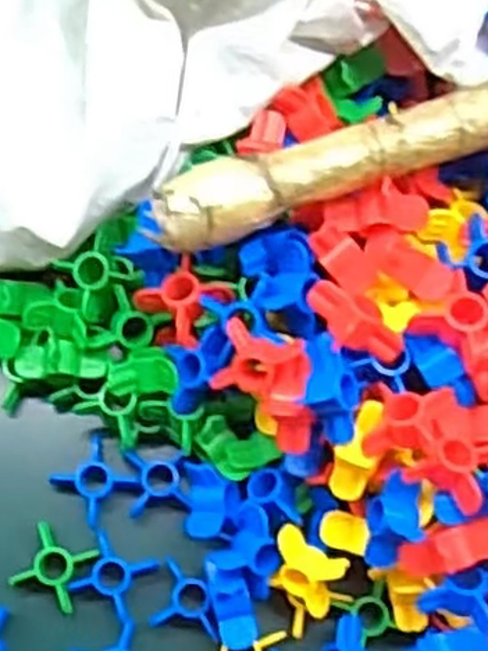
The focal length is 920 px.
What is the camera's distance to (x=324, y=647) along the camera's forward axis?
1.697ft

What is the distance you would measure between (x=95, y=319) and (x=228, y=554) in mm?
162

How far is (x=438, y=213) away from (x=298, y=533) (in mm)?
201

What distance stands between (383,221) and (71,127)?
182 millimetres

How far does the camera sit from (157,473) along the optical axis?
0.558m

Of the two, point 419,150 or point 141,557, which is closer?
point 419,150

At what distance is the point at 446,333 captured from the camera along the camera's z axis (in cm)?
47.7

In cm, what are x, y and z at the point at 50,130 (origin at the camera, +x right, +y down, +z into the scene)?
(-10.9, -10.9, 52.9)

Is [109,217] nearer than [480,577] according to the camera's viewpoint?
No

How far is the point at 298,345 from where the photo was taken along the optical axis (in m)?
0.495

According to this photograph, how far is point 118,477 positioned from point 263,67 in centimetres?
25.1

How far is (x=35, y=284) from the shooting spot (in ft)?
1.898

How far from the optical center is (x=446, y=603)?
49.1 cm

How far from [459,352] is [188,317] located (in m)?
0.151

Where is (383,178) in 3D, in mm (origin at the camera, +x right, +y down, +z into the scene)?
(73, -76, 495)

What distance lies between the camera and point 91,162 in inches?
20.76

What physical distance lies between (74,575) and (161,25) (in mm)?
319

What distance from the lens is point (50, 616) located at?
1.773 ft

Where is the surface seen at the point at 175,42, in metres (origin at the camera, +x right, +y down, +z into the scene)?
(-0.039, -0.158, 0.536)

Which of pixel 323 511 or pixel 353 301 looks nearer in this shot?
pixel 353 301

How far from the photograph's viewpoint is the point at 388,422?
0.475m
